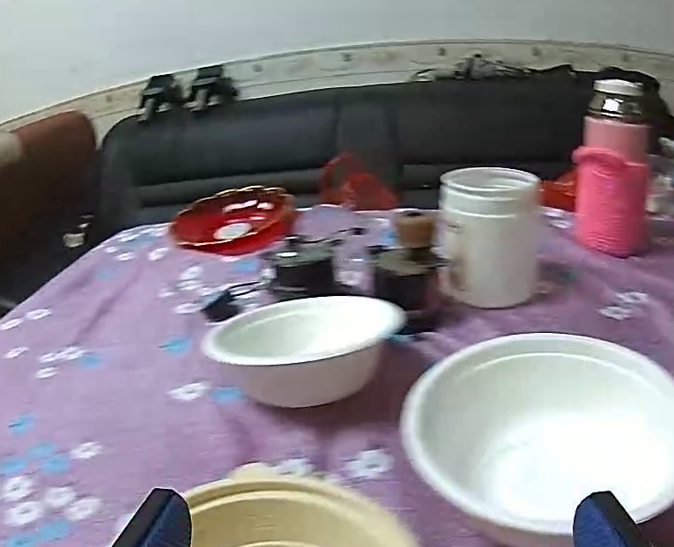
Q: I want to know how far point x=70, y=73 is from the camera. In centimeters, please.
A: 181.7 centimeters
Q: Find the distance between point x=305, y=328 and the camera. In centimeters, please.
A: 41.2 centimeters
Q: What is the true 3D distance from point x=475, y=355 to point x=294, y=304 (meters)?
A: 0.166 meters
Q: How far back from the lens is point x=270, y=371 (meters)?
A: 0.312 meters
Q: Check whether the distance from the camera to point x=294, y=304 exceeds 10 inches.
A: yep
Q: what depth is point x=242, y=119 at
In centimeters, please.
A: 157.4 centimeters
